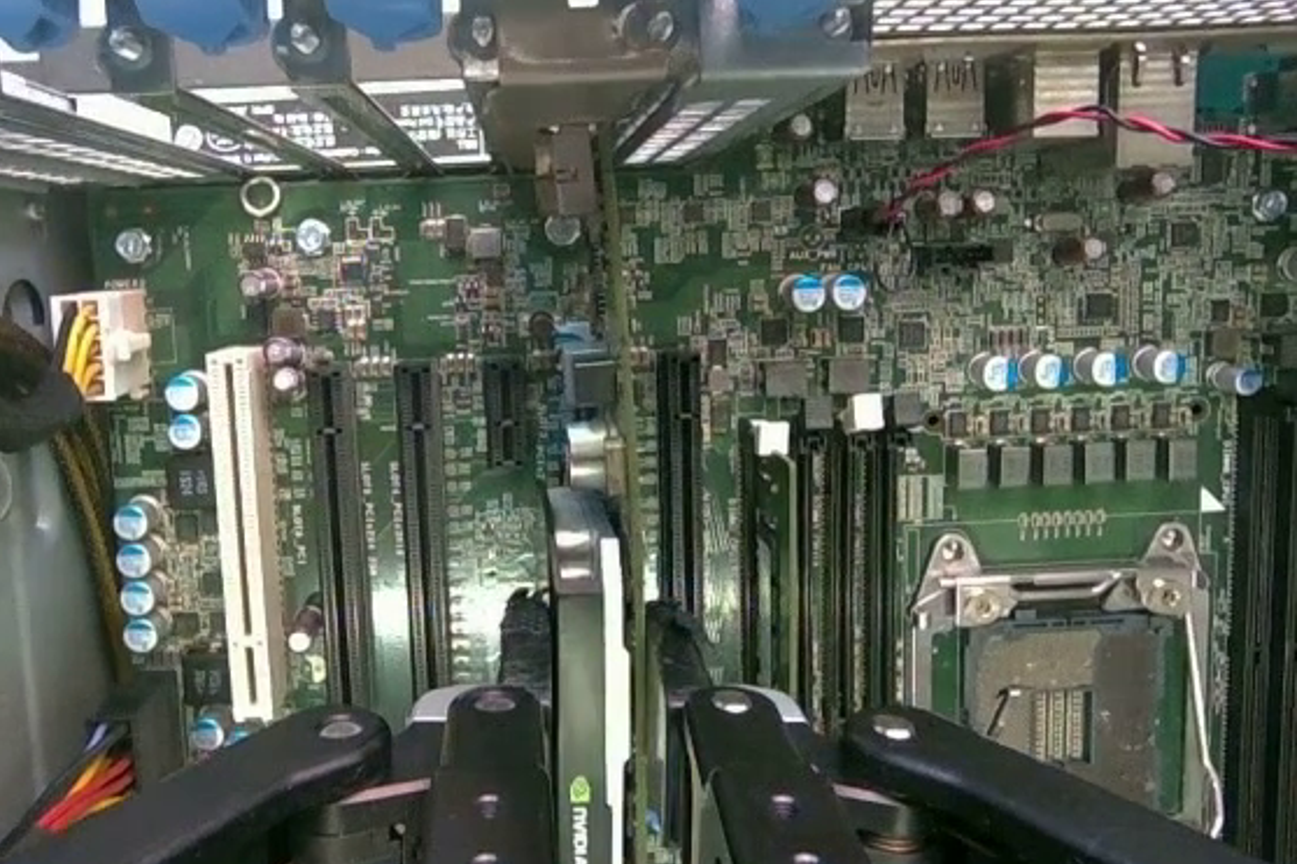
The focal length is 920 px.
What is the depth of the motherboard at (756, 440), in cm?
22.5
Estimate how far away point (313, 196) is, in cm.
21.4
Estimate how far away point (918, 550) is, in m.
0.224
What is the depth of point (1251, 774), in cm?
23.2
